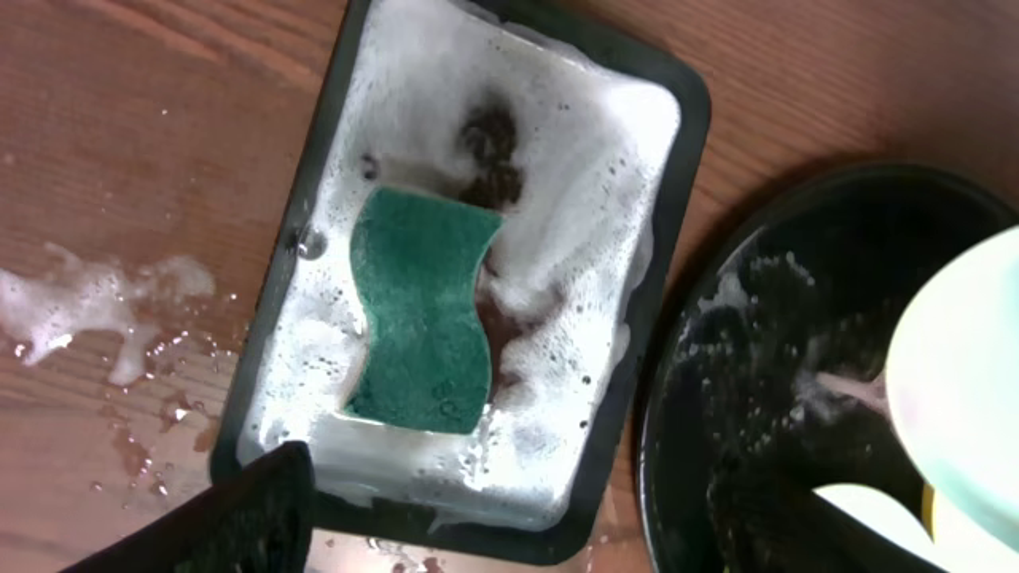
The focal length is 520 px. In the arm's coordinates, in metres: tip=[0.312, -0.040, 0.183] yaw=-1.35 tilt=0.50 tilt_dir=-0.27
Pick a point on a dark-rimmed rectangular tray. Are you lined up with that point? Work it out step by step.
Dark-rimmed rectangular tray: at (476, 540)
Where the gripper would land: (426, 350)
Offset right in the image ≈ 0.026 m
Offset up in the image ≈ -0.099 m
Image right, in the arm's axes = (cos(yaw), sin(yaw)) = (cos(-1.35), sin(-1.35)) = (0.219, -0.976)
Image up, in the arm's axes = (-sin(yaw), cos(yaw)) = (0.976, 0.219)
Move = offset right · image right + offset up · image up = 0.026 · (0.219, -0.976) + (-0.099) · (0.976, 0.219) = (-0.091, -0.047) m
Target = tip + move = (0.312, -0.040) + (-0.091, -0.047) = (0.221, -0.087) m
Length of the move = √((-0.091)² + (-0.047)²) = 0.102 m
Lined up (within 0.02 m)? 0.102 ≥ 0.02, so no
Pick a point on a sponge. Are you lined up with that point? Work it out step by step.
Sponge: at (417, 311)
Where the gripper would land: (426, 350)
Offset right in the image ≈ -0.005 m
Offset up in the image ≈ 0.020 m
Image right, in the arm's axes = (cos(yaw), sin(yaw)) = (cos(-1.35), sin(-1.35)) = (0.219, -0.976)
Image up, in the arm's axes = (-sin(yaw), cos(yaw)) = (0.976, 0.219)
Move = offset right · image right + offset up · image up = -0.005 · (0.219, -0.976) + 0.020 · (0.976, 0.219) = (0.018, 0.009) m
Target = tip + move = (0.312, -0.040) + (0.018, 0.009) = (0.330, -0.031) m
Length of the move = √(0.018² + 0.009²) = 0.02012 m
Lined up (within 0.02 m)? 0.02012 ≥ 0.02, so no
